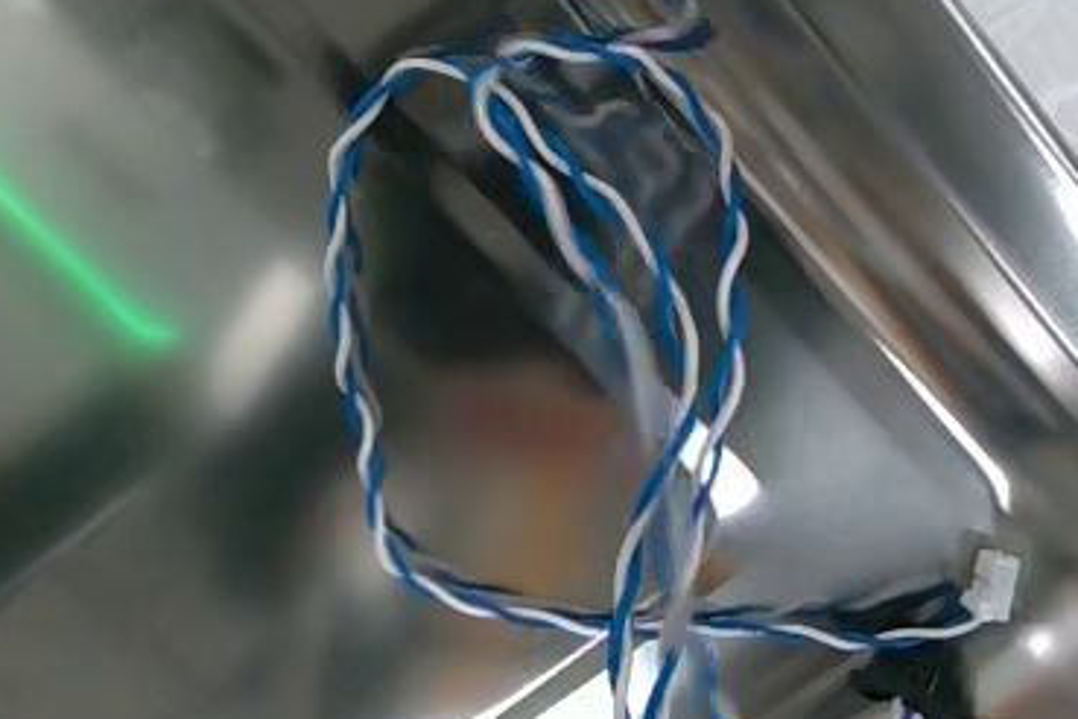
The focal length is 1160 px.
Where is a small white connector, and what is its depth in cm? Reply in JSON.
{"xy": [997, 580], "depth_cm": 15.6}
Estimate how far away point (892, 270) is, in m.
0.138
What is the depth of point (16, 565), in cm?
15.4
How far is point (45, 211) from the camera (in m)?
0.138
